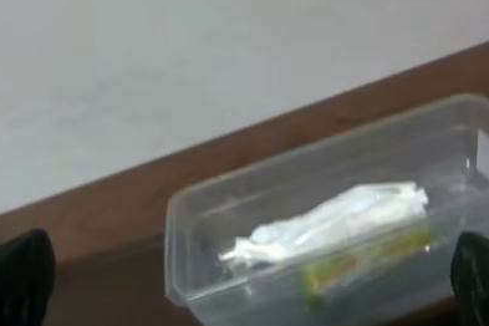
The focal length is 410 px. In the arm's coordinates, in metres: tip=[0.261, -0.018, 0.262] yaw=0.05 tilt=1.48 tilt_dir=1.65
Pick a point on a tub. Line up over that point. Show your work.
Tub: at (352, 222)
Going straight down, the gripper lands: below the picture
Gap right in the picture ≈ 0.029 m
Gap up in the picture ≈ 0.231 m
Picture right, in the arm's axes = (cos(yaw), sin(yaw)) = (cos(0.05), sin(0.05)) = (0.999, 0.050)
Picture up, in the arm's axes = (-sin(yaw), cos(yaw)) = (-0.050, 0.999)
Move = gap right * picture right + gap up * picture up = 0.029 * (0.999, 0.050) + 0.231 * (-0.050, 0.999) = (0.017, 0.232) m
Target = tip + move = (0.261, -0.018) + (0.017, 0.232) = (0.278, 0.214) m
Distance to move = sqrt(0.017^2 + 0.232^2) = 0.233 m
Lined up to begin with (within 0.02 m)? 0.233 >= 0.02, so no
